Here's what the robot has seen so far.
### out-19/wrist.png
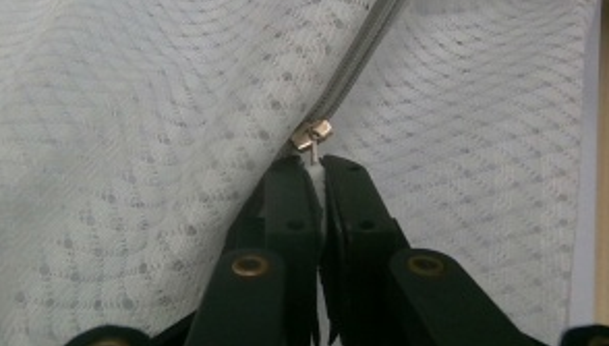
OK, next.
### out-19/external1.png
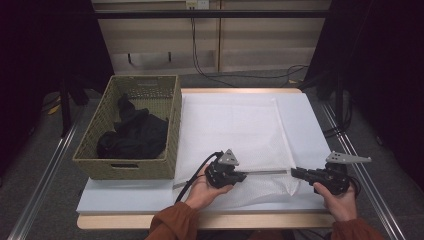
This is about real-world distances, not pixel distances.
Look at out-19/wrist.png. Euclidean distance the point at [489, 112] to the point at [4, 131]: 15.8 cm
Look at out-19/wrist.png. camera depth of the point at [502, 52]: 17.3 cm
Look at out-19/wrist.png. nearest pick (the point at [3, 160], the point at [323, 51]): the point at [323, 51]
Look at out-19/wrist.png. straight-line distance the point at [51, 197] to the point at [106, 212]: 1.5 cm
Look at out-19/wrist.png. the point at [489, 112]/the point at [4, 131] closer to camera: the point at [4, 131]
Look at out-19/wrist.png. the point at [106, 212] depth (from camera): 10.6 cm
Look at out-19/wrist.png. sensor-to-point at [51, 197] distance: 10.5 cm
